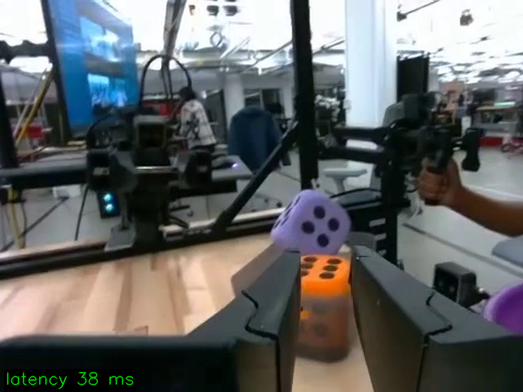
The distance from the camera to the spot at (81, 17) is 1.09 m.
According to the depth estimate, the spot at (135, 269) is 0.66 m from the camera.
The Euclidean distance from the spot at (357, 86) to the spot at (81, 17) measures 3.51 m.
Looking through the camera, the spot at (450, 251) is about 2.59 m away.
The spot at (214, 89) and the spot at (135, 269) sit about 4.83 m from each other.
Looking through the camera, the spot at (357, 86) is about 4.08 m away.
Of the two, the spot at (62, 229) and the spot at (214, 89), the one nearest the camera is the spot at (62, 229).
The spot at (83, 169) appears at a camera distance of 1.15 m.
